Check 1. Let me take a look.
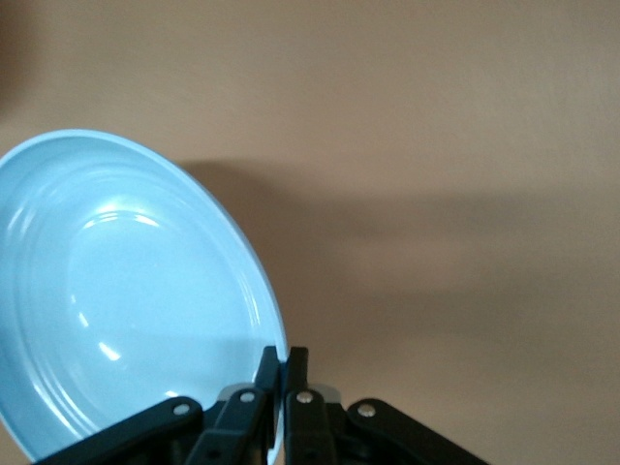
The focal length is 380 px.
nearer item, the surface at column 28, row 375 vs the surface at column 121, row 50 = the surface at column 28, row 375
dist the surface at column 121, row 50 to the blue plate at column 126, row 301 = 7 inches
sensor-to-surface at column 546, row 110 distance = 10 inches
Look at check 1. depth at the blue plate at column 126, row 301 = 7 inches
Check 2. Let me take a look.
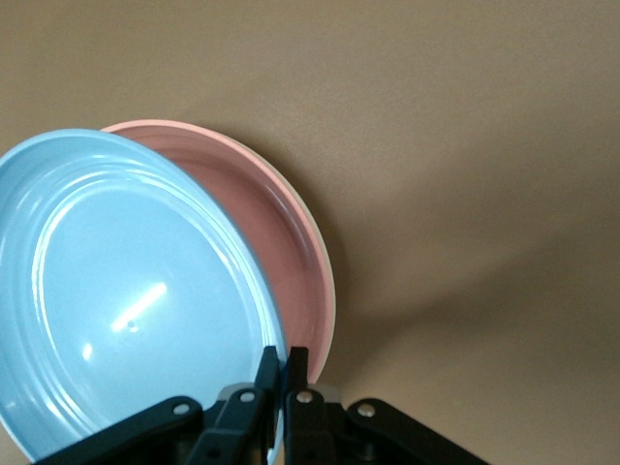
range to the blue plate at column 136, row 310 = 8 inches
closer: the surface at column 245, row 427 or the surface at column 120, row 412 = the surface at column 245, row 427
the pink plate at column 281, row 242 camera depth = 9 inches
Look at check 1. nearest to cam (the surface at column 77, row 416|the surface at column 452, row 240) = the surface at column 77, row 416
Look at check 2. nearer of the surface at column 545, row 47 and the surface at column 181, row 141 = the surface at column 545, row 47
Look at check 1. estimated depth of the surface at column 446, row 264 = 11 inches
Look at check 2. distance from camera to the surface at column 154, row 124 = 8 inches
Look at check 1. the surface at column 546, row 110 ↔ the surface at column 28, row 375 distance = 13 inches
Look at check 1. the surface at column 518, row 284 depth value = 11 inches
